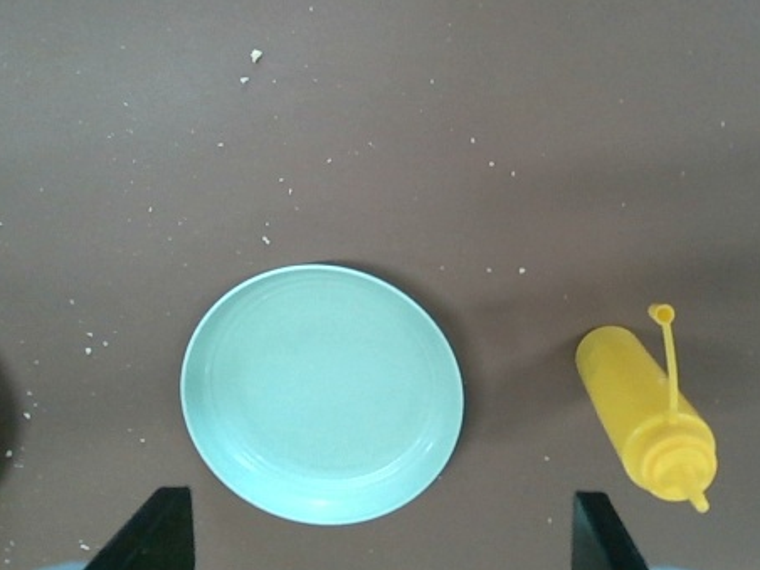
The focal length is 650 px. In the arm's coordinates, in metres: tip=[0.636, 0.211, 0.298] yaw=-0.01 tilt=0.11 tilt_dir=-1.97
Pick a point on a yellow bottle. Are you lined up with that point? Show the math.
Yellow bottle: at (666, 446)
Where the gripper would land: (431, 262)
Gap right in the picture ≈ 0.123 m
Gap up in the picture ≈ -0.065 m
Picture right, in the arm's axes = (cos(yaw), sin(yaw)) = (cos(-0.01), sin(-0.01)) = (1.000, -0.010)
Picture up, in the arm's axes = (-sin(yaw), cos(yaw)) = (0.010, 1.000)
Move = gap right * picture right + gap up * picture up = 0.123 * (1.000, -0.010) + (-0.065) * (0.010, 1.000) = (0.122, -0.066) m
Goal = tip + move = (0.636, 0.211) + (0.122, -0.066) = (0.758, 0.145) m
Length of the move = sqrt(0.122^2 + (-0.066)^2) = 0.139 m
Lined up (within 0.02 m)? 0.139 >= 0.02, so no
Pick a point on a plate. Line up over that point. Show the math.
Plate: at (321, 382)
Where the gripper would land: (431, 262)
Gap right in the picture ≈ -0.080 m
Gap up in the picture ≈ -0.088 m
Picture right, in the arm's axes = (cos(yaw), sin(yaw)) = (cos(-0.01), sin(-0.01)) = (1.000, -0.010)
Picture up, in the arm's axes = (-sin(yaw), cos(yaw)) = (0.010, 1.000)
Move = gap right * picture right + gap up * picture up = -0.080 * (1.000, -0.010) + (-0.088) * (0.010, 1.000) = (-0.081, -0.087) m
Goal = tip + move = (0.636, 0.211) + (-0.081, -0.087) = (0.555, 0.124) m
Length of the move = sqrt((-0.081)^2 + (-0.087)^2) = 0.119 m
Lined up already (within 0.02 m)? 0.119 >= 0.02, so no
